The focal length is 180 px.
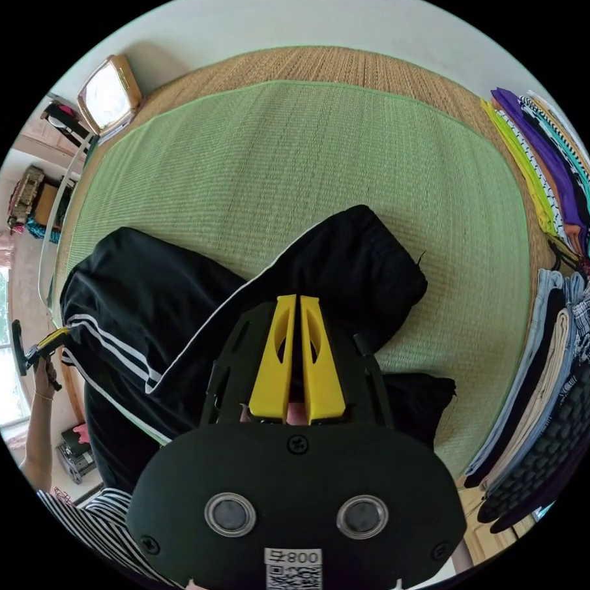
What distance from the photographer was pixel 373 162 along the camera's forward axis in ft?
0.479

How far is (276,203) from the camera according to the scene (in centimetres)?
16.2

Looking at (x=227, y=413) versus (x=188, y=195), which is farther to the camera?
(x=188, y=195)

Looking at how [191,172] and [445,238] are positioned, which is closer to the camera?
[445,238]

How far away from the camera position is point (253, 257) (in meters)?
0.164

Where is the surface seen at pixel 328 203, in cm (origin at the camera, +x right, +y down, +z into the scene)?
(3.0, -8.4, 15.3)

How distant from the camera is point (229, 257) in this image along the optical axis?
6.61 inches

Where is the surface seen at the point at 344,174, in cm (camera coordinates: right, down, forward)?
(4.7, -11.7, 15.1)

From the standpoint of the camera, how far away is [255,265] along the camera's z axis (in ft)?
0.535

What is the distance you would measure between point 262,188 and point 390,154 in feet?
0.459

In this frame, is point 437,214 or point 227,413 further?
point 437,214

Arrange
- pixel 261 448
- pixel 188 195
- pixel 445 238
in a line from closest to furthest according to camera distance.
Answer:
pixel 261 448
pixel 445 238
pixel 188 195

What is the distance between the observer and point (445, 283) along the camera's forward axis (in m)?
0.132

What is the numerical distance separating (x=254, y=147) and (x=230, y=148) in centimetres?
3.3

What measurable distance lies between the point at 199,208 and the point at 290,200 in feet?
0.344

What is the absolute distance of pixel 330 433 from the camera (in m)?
0.044

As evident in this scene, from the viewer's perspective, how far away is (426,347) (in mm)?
135

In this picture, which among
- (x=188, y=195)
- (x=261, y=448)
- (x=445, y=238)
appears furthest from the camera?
(x=188, y=195)

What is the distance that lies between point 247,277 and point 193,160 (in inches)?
7.34

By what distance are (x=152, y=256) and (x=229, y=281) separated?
0.391 ft

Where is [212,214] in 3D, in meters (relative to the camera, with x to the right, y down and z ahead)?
(-0.088, -0.086, 0.173)

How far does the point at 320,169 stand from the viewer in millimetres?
155

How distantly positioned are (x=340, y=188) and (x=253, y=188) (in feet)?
0.280
